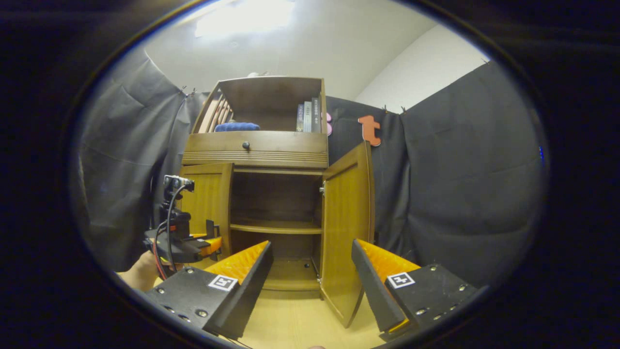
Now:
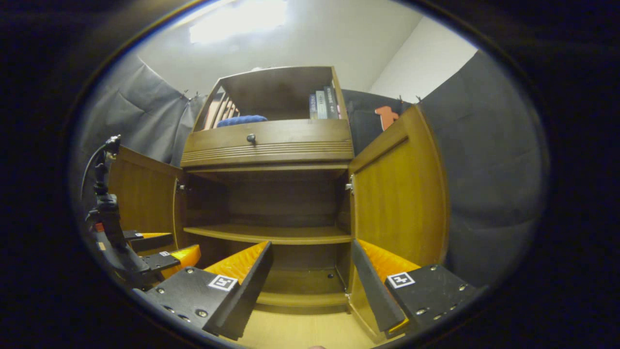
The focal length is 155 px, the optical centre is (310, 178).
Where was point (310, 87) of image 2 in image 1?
[300, 96]
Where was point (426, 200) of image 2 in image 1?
[363, 205]
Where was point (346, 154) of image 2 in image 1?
[321, 164]
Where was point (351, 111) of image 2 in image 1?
[335, 119]
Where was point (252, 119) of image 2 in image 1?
[247, 127]
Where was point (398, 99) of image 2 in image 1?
[383, 109]
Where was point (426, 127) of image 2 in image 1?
[369, 159]
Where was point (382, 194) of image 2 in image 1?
[342, 198]
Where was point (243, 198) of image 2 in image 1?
[232, 193]
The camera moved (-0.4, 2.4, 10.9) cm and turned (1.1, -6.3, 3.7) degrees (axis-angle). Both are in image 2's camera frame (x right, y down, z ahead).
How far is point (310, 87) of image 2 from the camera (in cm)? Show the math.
Match in image 1: (300, 96)
Lens distortion: too large to triangulate
Estimated depth ≈ 71.8 cm
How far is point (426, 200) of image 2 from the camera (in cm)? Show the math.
Match in image 1: (363, 205)
Lens distortion: too large to triangulate
Estimated depth ≈ 13.7 cm
